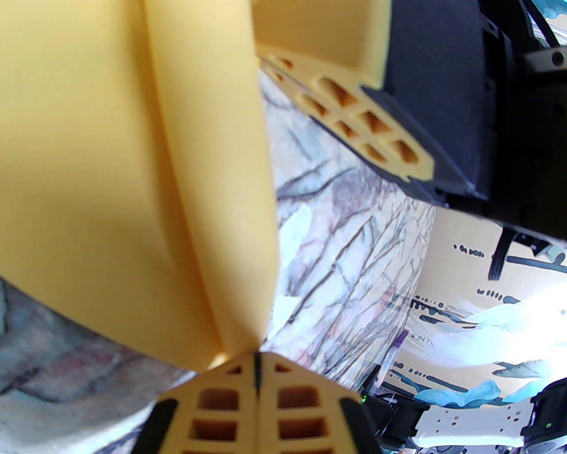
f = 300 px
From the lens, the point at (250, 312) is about 3.2 inches away.
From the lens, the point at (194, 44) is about 2.0 inches away.
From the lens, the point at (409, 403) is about 13.8 inches away.
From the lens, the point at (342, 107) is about 2.8 inches away.
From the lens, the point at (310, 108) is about 3.5 inches away.
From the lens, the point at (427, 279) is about 23.4 inches away.
